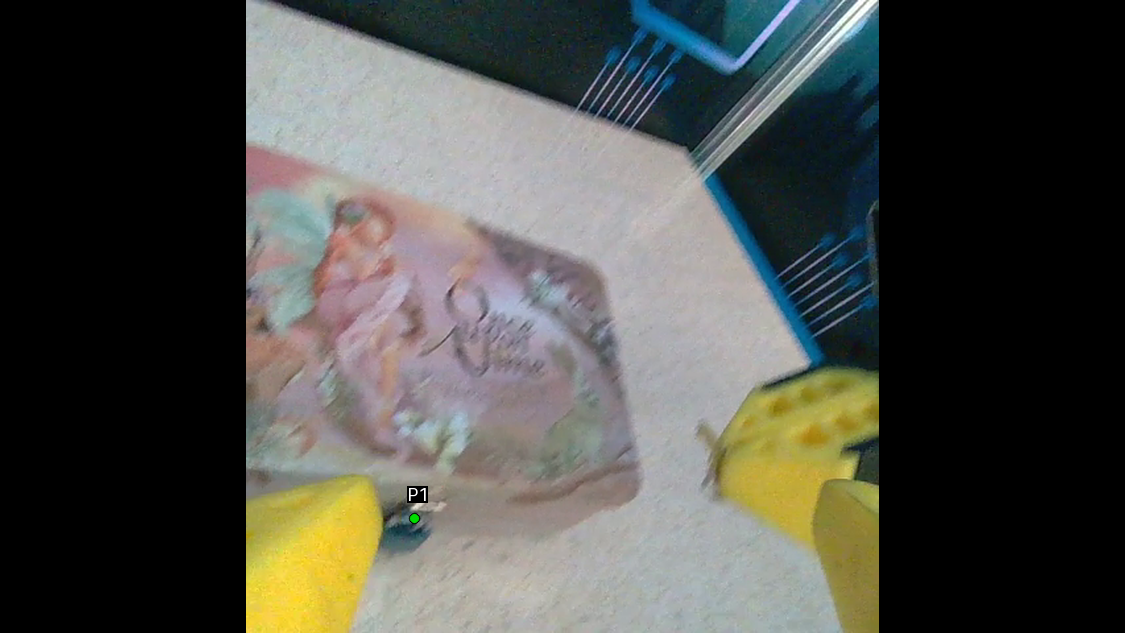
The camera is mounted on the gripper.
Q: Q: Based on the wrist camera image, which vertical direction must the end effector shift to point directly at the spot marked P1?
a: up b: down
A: b
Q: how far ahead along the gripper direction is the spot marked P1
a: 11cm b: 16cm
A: a
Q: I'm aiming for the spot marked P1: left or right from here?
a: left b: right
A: a
